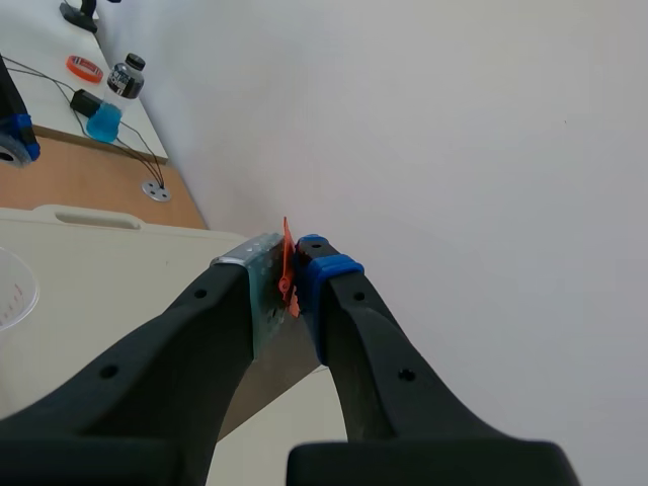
Operator: How far into the scene is the point at column 569, row 418, counting from the camera? Report lengths in metres.
Robot: 0.537 m
Operator: What's the distance to the point at column 48, row 271 from the camera position? Report lengths in metres.
Robot: 0.403 m
Operator: please estimate depth for the point at column 421, row 373
Report lengths in metres.
Robot: 0.066 m
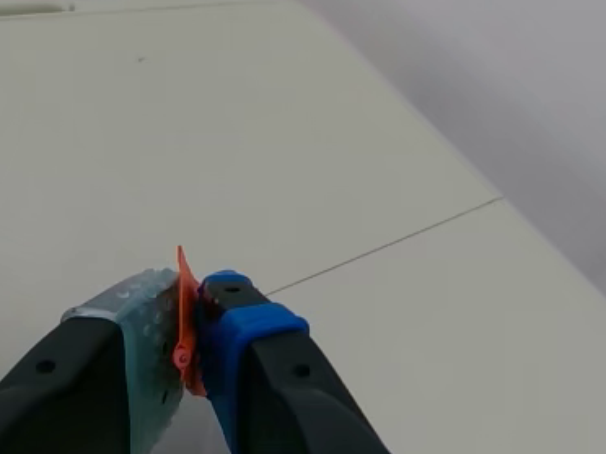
Operator: How far into the scene is the point at column 460, row 114, counting from the camera? Report lengths in metres.
Robot: 0.660 m
Operator: What's the distance to the point at column 281, row 394 from the camera position? Report lengths in metres.
Robot: 0.083 m
Operator: please estimate depth for the point at column 54, row 51
Report lengths in metres.
Robot: 0.406 m
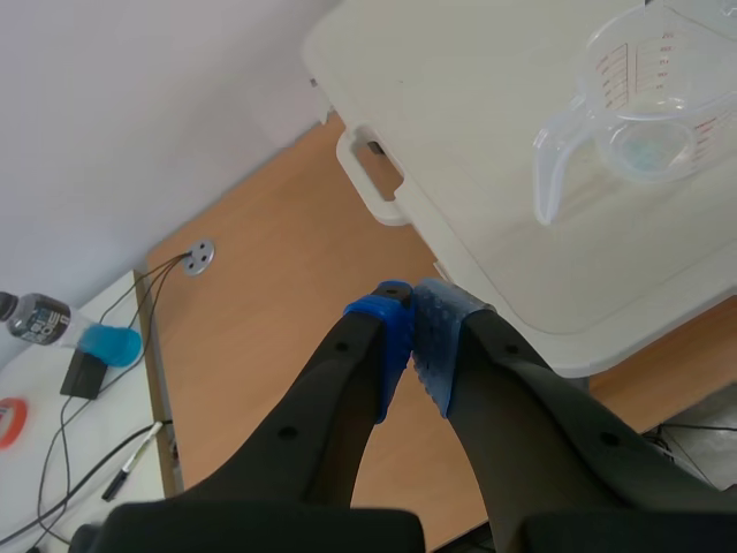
Operator: How far into the scene is the point at column 40, row 365, counting from the camera? Report lengths in metres.
Robot: 0.874 m
Operator: What's the distance to the point at column 44, row 499 from the camera position? Report lengths in metres.
Robot: 0.722 m
Operator: please estimate depth for the point at column 82, row 303
Report lengths in metres.
Robot: 0.918 m
